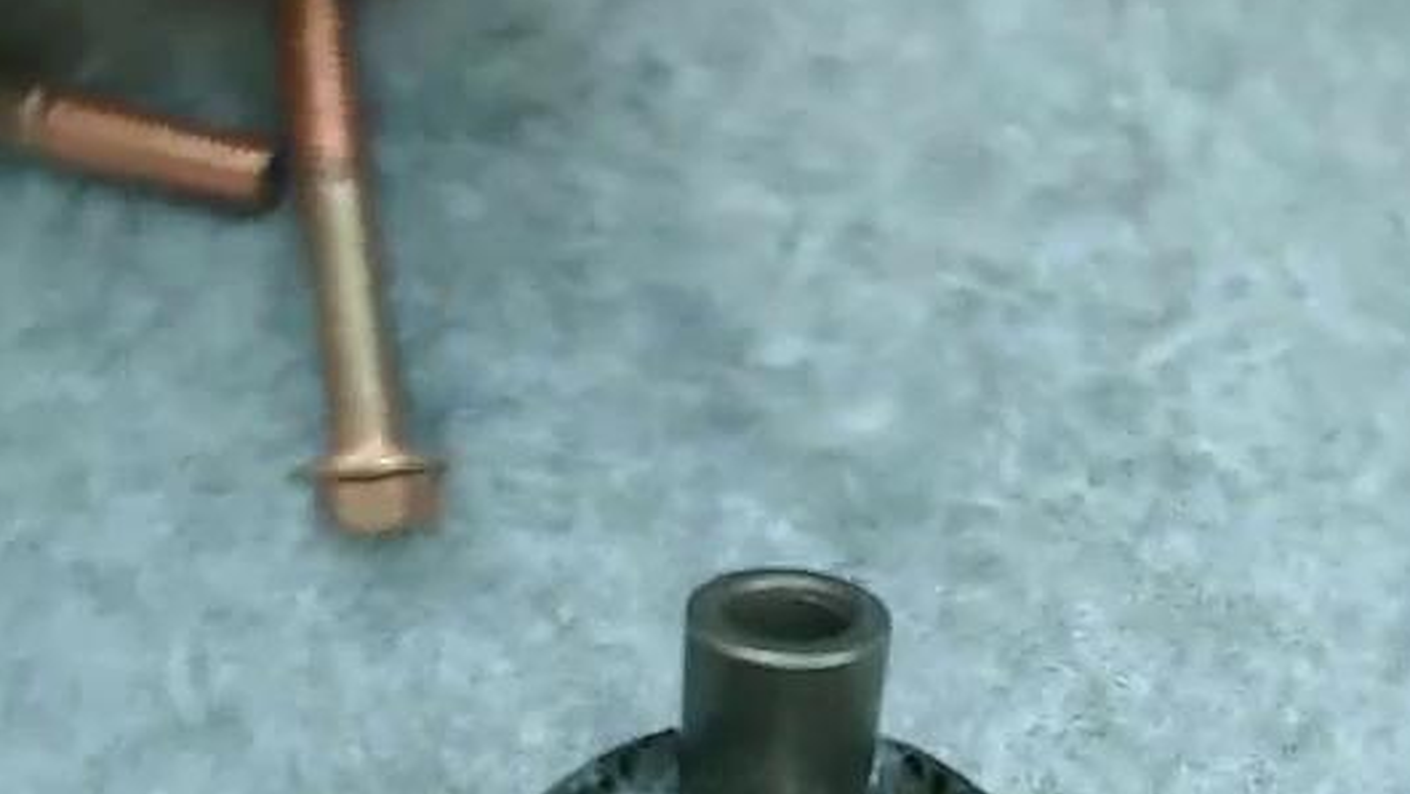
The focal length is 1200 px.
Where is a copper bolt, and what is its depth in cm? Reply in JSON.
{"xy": [377, 486], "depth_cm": 15.7}
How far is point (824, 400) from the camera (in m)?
0.17
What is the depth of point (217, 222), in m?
0.17
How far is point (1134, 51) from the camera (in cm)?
16.0
